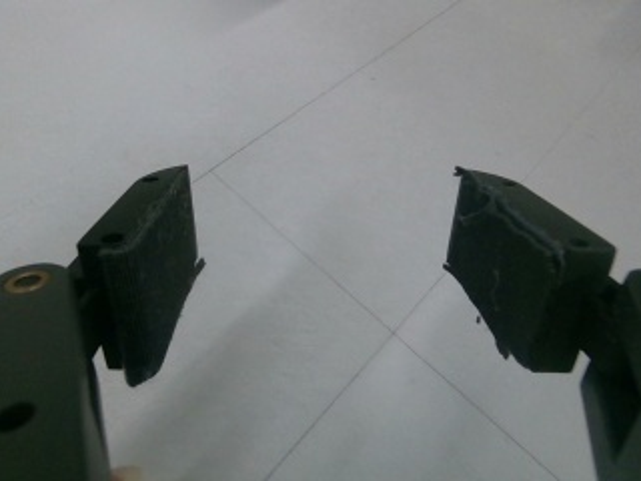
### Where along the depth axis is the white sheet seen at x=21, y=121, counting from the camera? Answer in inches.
Depth: 6.7 inches.

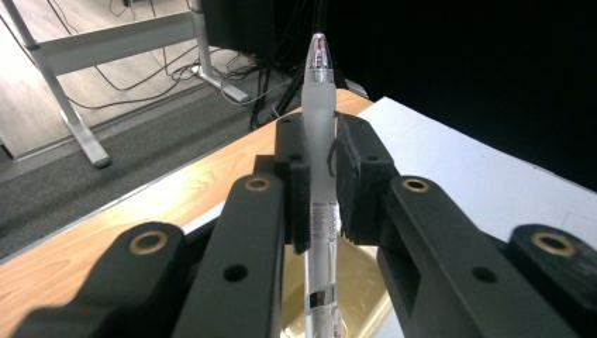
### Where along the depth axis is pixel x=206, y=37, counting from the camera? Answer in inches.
Depth: 66.3 inches.

